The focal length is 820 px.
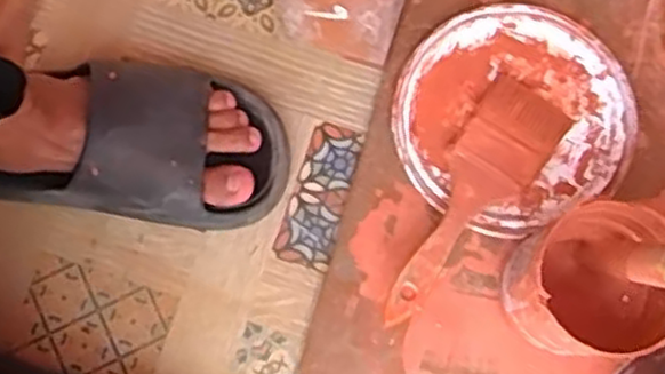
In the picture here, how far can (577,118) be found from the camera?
61.6 centimetres

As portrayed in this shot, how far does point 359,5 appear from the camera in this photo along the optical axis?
543mm

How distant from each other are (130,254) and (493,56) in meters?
0.31

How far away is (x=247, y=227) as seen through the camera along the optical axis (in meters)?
0.61

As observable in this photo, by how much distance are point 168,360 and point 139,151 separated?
0.16 metres

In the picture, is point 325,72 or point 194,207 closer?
point 194,207

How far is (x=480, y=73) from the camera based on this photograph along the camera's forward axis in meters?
0.63

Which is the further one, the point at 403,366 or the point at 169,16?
the point at 169,16

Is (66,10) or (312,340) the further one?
(66,10)

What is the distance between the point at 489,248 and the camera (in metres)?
0.60

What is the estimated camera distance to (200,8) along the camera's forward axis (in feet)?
2.15

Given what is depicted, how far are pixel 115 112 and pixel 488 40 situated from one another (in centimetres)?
28.3

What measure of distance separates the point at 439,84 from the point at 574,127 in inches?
4.18

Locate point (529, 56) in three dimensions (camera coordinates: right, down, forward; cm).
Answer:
(15.1, -10.0, 62.7)

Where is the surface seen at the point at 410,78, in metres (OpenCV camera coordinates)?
(0.059, -0.082, 0.620)

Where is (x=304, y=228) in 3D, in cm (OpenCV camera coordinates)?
(-2.1, 3.1, 61.9)

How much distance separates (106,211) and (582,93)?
37.0 centimetres

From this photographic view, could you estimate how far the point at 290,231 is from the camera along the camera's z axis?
618 mm

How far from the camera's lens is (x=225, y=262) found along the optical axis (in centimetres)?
61.5

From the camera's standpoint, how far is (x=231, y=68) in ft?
2.13

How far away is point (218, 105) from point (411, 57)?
5.97 inches
